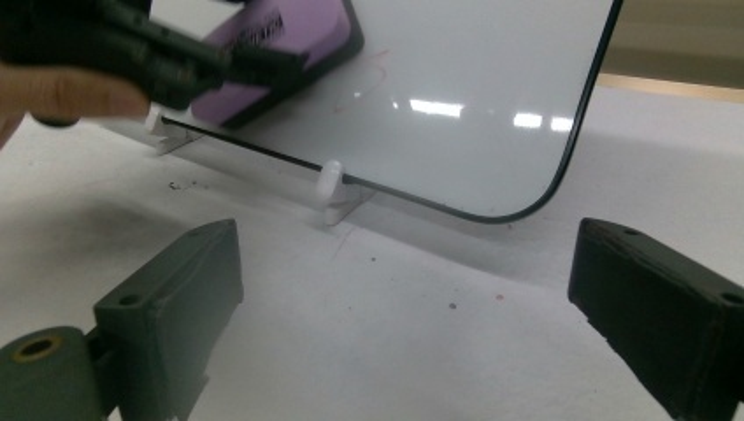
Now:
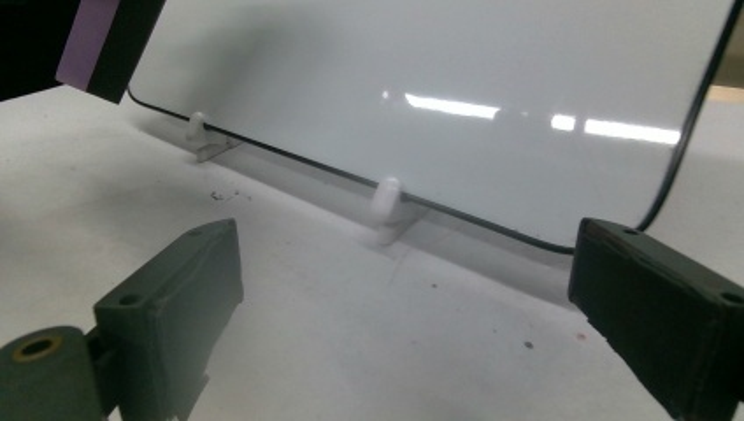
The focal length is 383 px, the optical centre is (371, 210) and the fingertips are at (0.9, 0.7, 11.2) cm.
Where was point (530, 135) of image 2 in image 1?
[457, 124]
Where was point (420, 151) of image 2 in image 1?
[361, 138]
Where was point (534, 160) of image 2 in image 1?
[459, 146]
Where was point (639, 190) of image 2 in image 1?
[543, 168]
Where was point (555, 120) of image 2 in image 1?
[477, 110]
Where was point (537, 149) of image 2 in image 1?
[462, 136]
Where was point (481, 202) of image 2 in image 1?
[415, 182]
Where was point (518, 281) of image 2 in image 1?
[450, 252]
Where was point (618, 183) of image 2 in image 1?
[528, 164]
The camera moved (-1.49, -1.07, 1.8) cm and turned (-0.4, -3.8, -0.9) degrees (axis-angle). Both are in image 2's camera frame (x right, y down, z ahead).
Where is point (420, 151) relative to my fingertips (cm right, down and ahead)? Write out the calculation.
Match in image 1: (361, 138)
Lens distortion: small
With the camera's turn undone = (361, 138) rotated by (0.4, 3.8, 0.9) degrees = (388, 135)
Disparity in x = 388 - 420 = -32 px
Pixels from centre = 388 - 371 = 17 px
Depth = (focal length · move right - pixels from centre · move ahead) / disparity = (383 · (-1.49) - 17 · 1.8) / (-32) = (-570.67 - 30.6) / (-32) = -601.27 / (-32) = 18.8 cm
Right of the camera = (x - centre x) · depth / focal length = (420 - 371) · 18.8 / 383 = 2.4 cm
Down from the camera = (y - centre y) · depth / focal length = (151 - 210) · 18.8 / 383 = -2.9 cm
From the fingertips = (right, down, depth) - fingertips = (2.4, -2.9, 18.8) - (0.9, 0.7, 11.2) = (1.5, -3.6, 7.6) cm
If I closed now, would that point be between the fingertips? no
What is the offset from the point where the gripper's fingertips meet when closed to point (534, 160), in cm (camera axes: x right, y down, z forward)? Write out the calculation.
Match in image 1: (459, 146)
Lens distortion: small
With the camera's turn undone = (459, 146) rotated by (0.4, 3.8, 0.9) degrees = (487, 144)
Disparity in x = 487 - 534 = -47 px
Pixels from centre = 487 - 371 = 116 px
Depth = (focal length · move right - pixels from centre · move ahead) / disparity = (383 · (-1.49) - 116 · 1.8) / (-47) = (-570.67 - 208.8) / (-47) = -779.47 / (-47) = 16.6 cm
Right of the camera = (x - centre x) · depth / focal length = (534 - 371) · 16.6 / 383 = 7.1 cm
Down from the camera = (y - centre y) · depth / focal length = (160 - 210) · 16.6 / 383 = -2.2 cm
From the fingertips = (right, down, depth) - fingertips = (7.1, -2.2, 16.6) - (0.9, 0.7, 11.2) = (6.2, -2.9, 5.4) cm
If I closed now, would that point be between the fingertips? no
